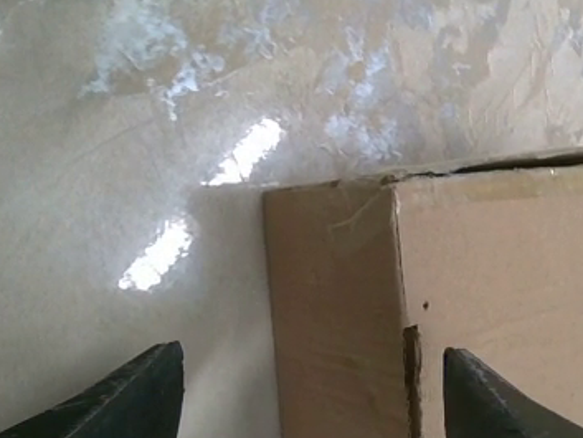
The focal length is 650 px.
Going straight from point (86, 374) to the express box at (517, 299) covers 0.12 m.
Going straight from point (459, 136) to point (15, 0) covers 0.16 m.
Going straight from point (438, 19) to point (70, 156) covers 0.15 m.
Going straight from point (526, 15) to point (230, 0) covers 0.14 m.
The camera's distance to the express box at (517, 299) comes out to 0.18 m.
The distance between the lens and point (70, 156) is 0.17 m.
